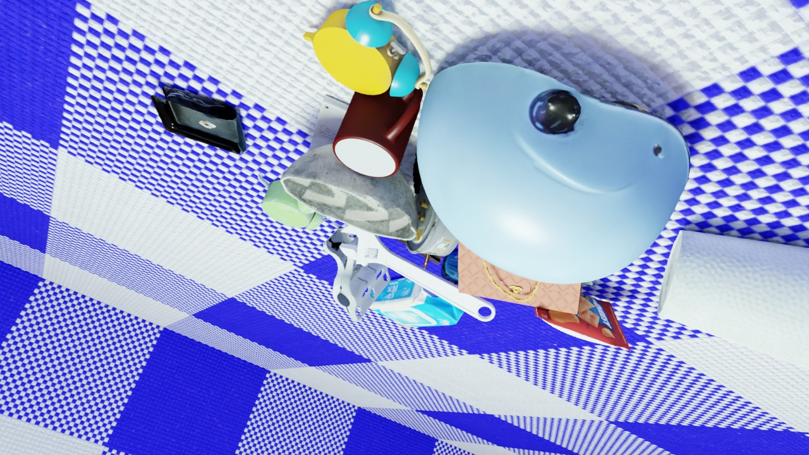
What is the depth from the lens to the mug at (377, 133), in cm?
60.6
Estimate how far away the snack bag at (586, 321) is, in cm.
87.1
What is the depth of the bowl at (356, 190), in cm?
72.0
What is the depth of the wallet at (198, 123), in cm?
77.6
